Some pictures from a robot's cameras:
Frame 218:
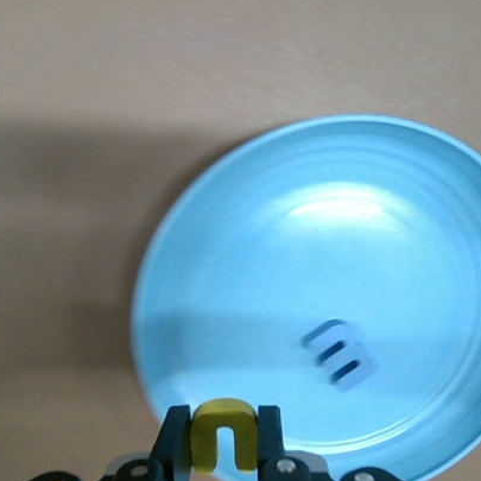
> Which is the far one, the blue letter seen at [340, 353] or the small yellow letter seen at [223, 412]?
the blue letter
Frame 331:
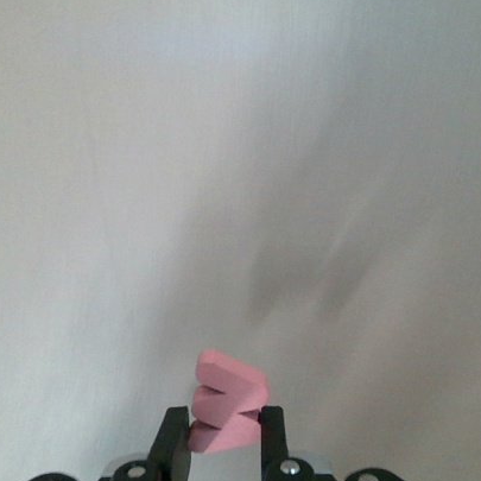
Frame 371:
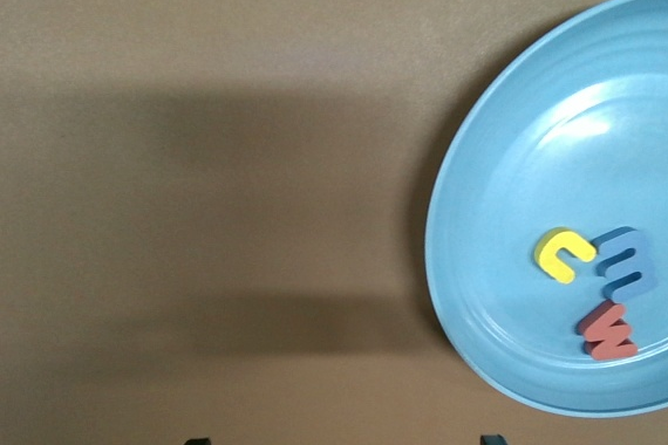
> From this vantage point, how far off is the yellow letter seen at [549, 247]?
around 21.5 centimetres
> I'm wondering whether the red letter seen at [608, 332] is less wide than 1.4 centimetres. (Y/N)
N
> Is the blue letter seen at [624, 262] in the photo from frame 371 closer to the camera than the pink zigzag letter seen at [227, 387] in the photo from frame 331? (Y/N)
N
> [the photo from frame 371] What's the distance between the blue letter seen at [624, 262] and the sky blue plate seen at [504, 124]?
around 9.2 centimetres
